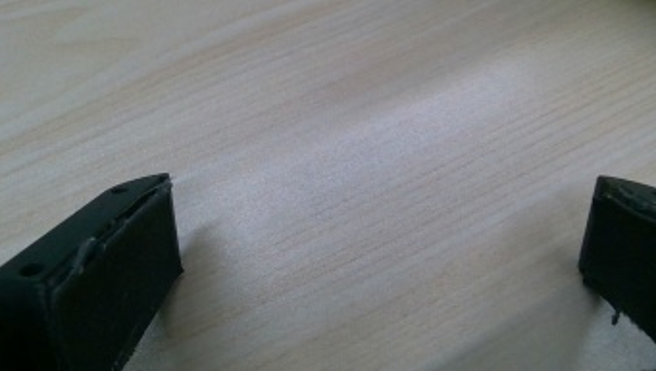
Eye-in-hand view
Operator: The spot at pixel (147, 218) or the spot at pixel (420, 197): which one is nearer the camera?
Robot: spot at pixel (147, 218)
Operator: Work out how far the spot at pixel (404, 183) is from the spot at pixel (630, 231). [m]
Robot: 0.049
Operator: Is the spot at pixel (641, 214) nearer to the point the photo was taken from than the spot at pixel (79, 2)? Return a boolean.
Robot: true
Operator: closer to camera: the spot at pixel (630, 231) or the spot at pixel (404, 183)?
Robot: spot at pixel (630, 231)
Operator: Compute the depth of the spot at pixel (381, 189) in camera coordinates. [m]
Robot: 0.107
